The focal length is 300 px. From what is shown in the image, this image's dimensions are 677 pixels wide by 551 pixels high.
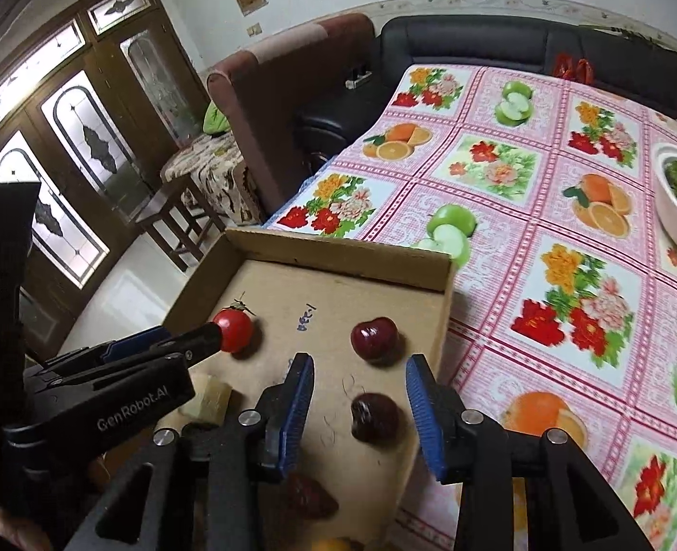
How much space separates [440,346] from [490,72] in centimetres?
39.0

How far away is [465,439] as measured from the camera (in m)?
0.07

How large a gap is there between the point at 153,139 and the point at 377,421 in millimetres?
3142

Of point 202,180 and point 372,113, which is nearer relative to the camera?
point 372,113

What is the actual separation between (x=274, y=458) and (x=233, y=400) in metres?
0.15

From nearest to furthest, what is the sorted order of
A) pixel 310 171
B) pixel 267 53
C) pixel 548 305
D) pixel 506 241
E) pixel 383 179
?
pixel 548 305
pixel 506 241
pixel 383 179
pixel 267 53
pixel 310 171

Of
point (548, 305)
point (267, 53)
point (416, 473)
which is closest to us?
point (416, 473)

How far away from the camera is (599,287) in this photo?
0.16 metres

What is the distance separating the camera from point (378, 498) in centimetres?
13.2

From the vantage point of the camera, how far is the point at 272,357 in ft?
0.68

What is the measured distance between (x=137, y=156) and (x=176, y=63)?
102.5cm

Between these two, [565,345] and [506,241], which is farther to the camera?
[506,241]

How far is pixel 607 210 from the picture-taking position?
0.615 ft

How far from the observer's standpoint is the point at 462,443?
0.07 metres

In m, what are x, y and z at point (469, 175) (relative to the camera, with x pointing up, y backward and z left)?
(0.101, -0.263, -0.129)

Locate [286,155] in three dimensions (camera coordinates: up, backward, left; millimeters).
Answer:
(549, -1268, 243)

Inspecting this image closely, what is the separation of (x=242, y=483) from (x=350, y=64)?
5.397 feet

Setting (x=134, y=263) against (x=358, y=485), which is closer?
(x=358, y=485)

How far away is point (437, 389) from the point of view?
90mm

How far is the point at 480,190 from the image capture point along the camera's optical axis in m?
0.25

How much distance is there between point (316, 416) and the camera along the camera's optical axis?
0.17m

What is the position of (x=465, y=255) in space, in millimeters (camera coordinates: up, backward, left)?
(16, -215, -98)

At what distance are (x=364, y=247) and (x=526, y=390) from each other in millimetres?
142
